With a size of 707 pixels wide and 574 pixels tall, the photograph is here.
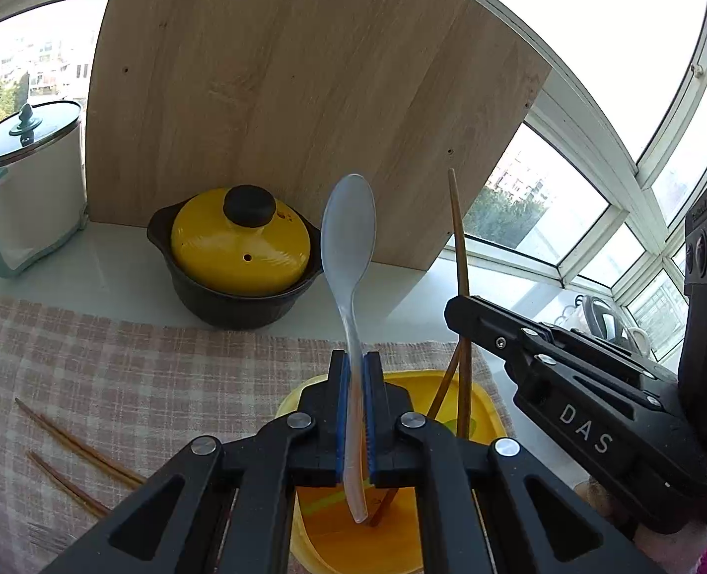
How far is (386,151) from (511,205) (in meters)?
0.401

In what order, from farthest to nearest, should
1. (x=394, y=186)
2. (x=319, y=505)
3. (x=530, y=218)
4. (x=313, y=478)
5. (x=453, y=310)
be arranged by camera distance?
(x=530, y=218)
(x=394, y=186)
(x=319, y=505)
(x=453, y=310)
(x=313, y=478)

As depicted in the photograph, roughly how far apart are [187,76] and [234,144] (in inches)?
3.94

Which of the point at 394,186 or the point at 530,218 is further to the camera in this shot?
the point at 530,218

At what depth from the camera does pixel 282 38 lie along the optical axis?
0.746ft

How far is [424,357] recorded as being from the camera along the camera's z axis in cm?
38.3

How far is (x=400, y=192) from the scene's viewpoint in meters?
0.404

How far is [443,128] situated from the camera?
0.342 meters

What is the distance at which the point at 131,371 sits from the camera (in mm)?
220

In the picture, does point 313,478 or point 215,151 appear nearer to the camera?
point 313,478

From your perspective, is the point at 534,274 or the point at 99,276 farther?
the point at 534,274

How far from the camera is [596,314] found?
16.56 inches

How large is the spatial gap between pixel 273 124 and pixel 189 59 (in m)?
0.126

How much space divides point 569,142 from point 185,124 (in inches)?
24.43

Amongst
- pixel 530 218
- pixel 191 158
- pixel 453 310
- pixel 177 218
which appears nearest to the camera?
pixel 453 310

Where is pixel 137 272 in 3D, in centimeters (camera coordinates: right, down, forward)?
(-25.1, -1.6, 29.2)

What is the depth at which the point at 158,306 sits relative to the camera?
27.8 centimetres

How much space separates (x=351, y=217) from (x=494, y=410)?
0.160 metres

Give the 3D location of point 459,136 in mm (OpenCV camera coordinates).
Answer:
(142, -199, 354)

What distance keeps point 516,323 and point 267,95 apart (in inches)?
12.26

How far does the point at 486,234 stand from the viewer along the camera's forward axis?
25.94 inches

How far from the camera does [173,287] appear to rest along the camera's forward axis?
0.302m

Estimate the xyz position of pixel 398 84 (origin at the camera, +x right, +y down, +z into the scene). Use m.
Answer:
(0.052, -0.231, 0.291)
